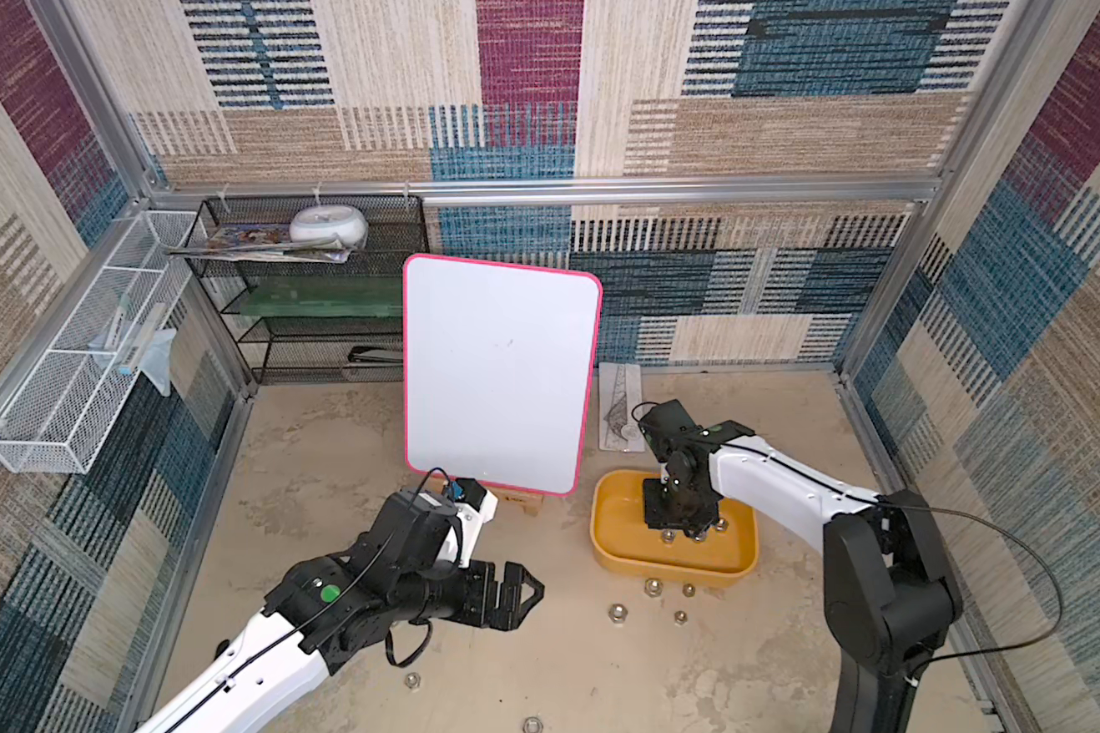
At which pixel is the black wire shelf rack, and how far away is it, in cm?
(310, 285), 108.4 cm
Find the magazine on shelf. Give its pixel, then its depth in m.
(254, 243), 0.933 m
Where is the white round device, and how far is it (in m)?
(340, 224), 0.903 m
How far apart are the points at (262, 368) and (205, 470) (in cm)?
21.0
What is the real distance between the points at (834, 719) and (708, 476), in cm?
27.3
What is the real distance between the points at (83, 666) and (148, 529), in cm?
21.1
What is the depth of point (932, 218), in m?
0.985
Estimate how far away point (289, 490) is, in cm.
106.9
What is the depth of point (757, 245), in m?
1.070
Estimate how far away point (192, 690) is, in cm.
45.3
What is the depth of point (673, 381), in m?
1.218
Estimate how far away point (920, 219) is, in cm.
99.7
